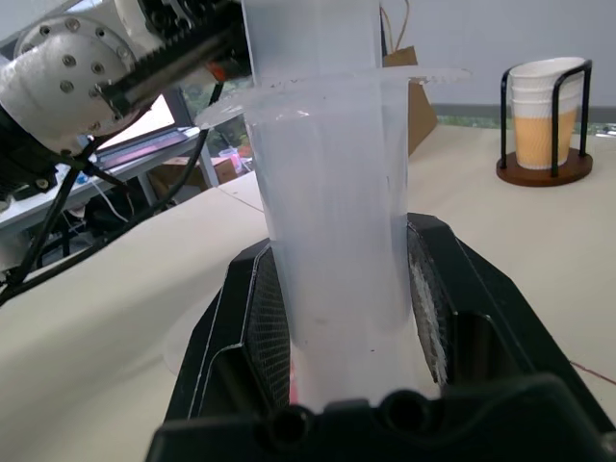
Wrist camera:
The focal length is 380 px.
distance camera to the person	No person in view.
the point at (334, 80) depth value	7 centimeters.
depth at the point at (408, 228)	9 centimeters.
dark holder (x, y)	(544, 115)
